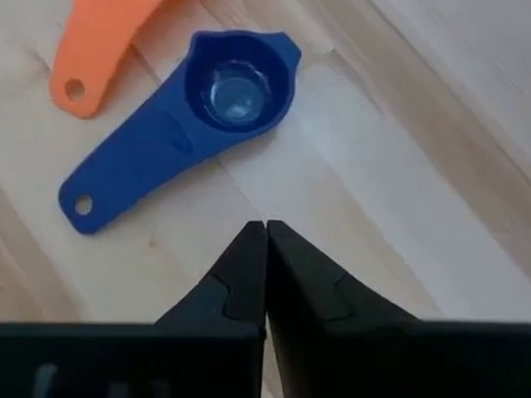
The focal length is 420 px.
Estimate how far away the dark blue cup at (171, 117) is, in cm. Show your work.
Real size ≈ 12.7 cm
Endpoints: (63, 181), (294, 45)
Size in pixels = sqrt((294 - 63)^2 + (181 - 45)^2) = 268 px
Depth = focal length * real size / size in pixels = 420 * 12.7 / 268 = 19.9 cm
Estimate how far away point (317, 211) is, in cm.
20.4
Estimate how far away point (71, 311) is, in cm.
19.2
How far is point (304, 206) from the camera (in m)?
0.205
